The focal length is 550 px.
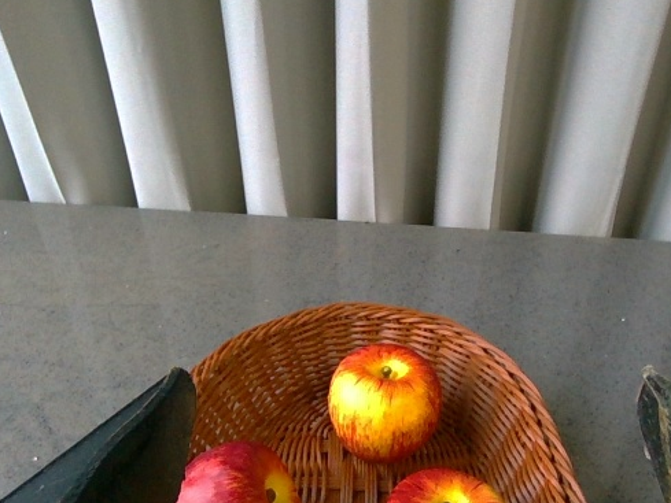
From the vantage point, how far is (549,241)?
653 mm

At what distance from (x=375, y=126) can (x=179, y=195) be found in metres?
0.28

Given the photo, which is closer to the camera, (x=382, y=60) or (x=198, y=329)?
(x=198, y=329)

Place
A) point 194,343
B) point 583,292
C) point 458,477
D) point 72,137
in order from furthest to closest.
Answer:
1. point 72,137
2. point 583,292
3. point 194,343
4. point 458,477

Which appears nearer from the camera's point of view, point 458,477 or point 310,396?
point 458,477

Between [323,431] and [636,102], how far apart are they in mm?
485

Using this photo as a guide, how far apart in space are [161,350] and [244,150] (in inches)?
11.36

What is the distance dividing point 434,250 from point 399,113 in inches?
6.43

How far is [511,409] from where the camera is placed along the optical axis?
33.7cm

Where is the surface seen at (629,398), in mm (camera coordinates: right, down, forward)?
(234, 117, 420)

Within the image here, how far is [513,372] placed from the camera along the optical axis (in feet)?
1.13

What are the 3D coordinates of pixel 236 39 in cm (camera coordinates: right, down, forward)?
(-10.5, -22.6, 59.8)

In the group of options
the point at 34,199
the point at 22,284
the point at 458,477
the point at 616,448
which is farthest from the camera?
the point at 34,199

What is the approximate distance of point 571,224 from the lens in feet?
2.22

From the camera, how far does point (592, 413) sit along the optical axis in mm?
407

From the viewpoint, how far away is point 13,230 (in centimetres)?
71.6

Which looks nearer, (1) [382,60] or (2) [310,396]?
(2) [310,396]

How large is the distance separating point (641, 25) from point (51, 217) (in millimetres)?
740

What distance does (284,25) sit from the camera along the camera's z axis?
598 mm

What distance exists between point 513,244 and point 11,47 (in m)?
0.61

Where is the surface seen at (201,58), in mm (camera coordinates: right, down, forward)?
(-158, -227, 661)

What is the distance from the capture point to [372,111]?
618 mm

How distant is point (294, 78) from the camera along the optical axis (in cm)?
63.5
